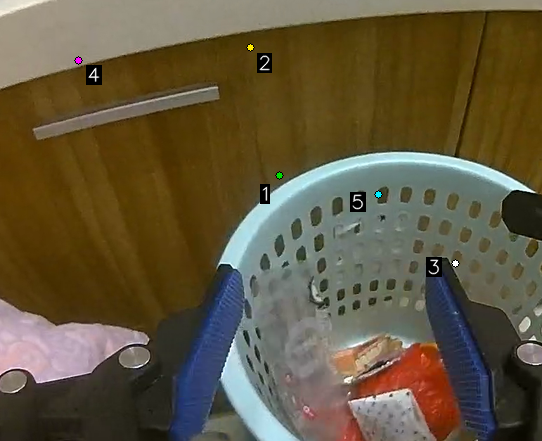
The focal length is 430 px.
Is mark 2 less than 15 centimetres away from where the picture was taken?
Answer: No.
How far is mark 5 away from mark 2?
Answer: 16.4 centimetres.
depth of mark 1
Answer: 38.3 centimetres.
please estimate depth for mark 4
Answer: 24.7 centimetres.
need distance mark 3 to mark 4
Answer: 36.1 centimetres.
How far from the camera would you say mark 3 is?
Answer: 38.6 centimetres.
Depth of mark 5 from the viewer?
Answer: 36.0 centimetres.
